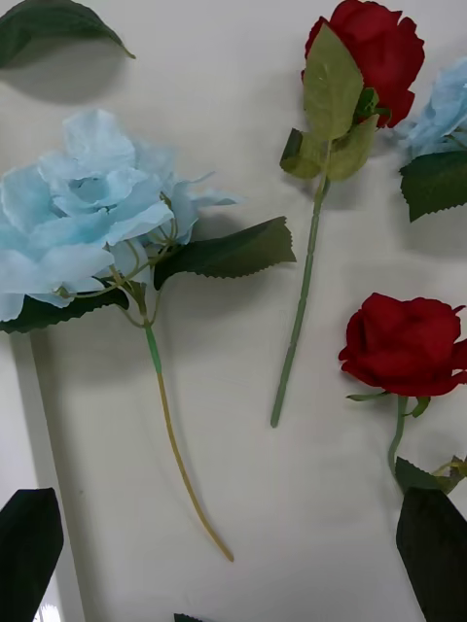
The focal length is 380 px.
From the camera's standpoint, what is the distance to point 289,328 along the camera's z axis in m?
0.29

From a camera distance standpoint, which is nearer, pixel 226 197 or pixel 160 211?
pixel 160 211

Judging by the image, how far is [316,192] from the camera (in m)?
0.31

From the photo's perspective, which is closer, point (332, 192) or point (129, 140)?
point (129, 140)

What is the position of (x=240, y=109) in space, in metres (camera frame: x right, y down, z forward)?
(0.008, -0.165, 0.308)

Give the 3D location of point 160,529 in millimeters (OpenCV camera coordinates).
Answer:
(-49, 149, 259)

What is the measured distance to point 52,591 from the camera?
0.684 ft

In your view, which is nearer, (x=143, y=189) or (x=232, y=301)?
(x=143, y=189)

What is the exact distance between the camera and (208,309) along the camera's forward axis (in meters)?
0.28

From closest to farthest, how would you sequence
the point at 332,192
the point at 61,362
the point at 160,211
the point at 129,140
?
the point at 160,211 < the point at 129,140 < the point at 61,362 < the point at 332,192

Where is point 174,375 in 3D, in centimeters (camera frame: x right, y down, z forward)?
(-4.1, 4.6, 27.4)

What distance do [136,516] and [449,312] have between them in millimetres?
247

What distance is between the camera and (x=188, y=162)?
296 millimetres

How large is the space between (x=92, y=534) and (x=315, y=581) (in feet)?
0.52

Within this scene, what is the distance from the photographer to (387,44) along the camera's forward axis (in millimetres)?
263

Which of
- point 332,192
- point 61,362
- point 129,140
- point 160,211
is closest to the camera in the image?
point 160,211

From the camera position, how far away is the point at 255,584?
0.861ft

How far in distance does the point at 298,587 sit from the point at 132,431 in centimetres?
16.1

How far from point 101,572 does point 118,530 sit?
0.092 ft

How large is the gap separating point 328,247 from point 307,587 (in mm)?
251

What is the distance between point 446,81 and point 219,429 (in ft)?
0.95

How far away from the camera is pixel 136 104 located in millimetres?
296

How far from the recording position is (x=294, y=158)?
28.5 cm
